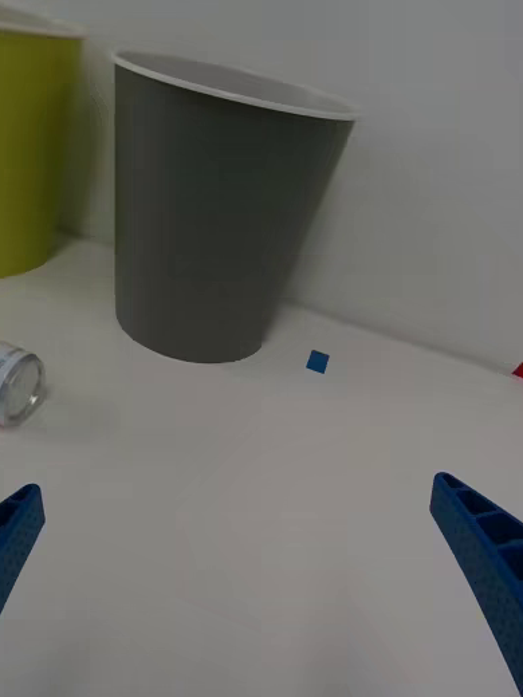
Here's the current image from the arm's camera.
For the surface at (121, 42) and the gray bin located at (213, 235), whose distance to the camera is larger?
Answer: The surface at (121, 42)
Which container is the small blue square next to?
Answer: The small blue square is next to the gray container.
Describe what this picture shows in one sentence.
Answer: A gray container and a yellow-green one stand on a white surface by a pale wall, with a small blue square, a clear cylindrical object at the left edge, a bit of red at the right edge, and blue gripper fingers in the foreground.
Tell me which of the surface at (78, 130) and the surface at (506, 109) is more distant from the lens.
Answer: The surface at (78, 130)
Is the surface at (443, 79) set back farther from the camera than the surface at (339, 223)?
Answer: No
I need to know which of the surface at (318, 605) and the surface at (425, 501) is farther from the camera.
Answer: The surface at (425, 501)
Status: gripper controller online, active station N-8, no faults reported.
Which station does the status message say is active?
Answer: The active station is N-8.
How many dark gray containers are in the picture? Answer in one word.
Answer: One
